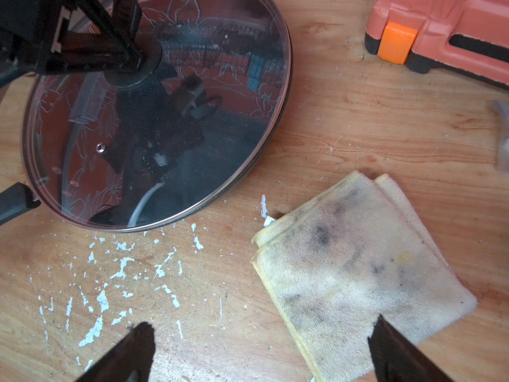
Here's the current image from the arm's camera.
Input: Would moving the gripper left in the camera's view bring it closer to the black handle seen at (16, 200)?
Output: yes
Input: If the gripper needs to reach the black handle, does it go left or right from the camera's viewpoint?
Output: left
